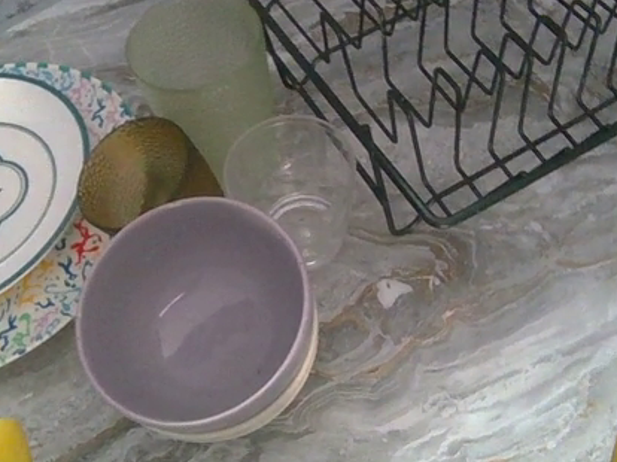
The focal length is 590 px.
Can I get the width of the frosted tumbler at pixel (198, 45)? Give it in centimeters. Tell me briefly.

Something like 9.2 cm.

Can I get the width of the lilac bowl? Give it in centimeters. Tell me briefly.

Something like 11.3 cm.

